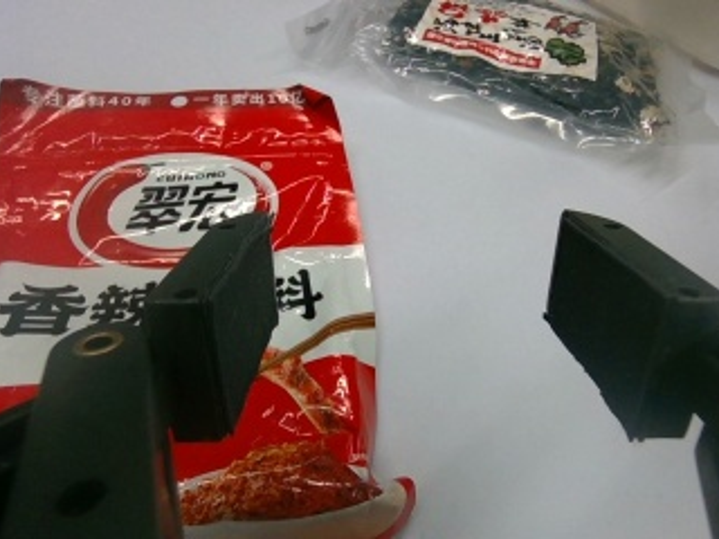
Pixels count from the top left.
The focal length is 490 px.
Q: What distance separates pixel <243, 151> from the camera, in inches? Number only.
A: 9.4
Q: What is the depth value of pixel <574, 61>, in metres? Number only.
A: 0.306
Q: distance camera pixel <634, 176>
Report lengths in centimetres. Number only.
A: 28.2
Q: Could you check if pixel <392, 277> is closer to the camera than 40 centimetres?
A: Yes.
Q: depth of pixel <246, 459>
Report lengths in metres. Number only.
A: 0.142
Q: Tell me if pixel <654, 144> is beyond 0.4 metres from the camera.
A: No.
